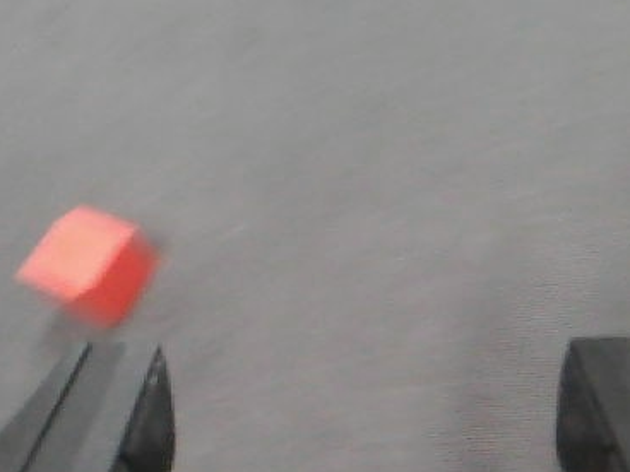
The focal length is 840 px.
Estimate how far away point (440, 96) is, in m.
0.43
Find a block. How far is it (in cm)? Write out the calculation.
Pixel: (91, 260)
Edges: (46, 233), (141, 293)
Span in the image = sqrt((141 - 46)**2 + (293 - 233)**2) = 112 px
Real span ~ 5.1 cm
Depth = focal length * real span / span in the image = 840 * 5.1 / 112 = 38.2 cm
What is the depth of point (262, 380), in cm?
36.2
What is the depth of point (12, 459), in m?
0.09
